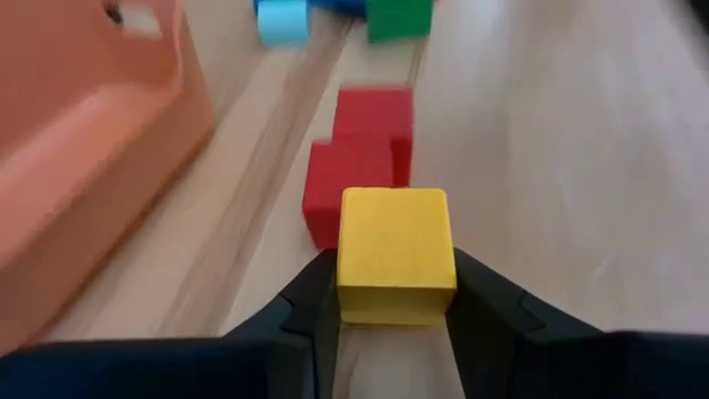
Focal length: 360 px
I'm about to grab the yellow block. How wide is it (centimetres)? 3
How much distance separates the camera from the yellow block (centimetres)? 9
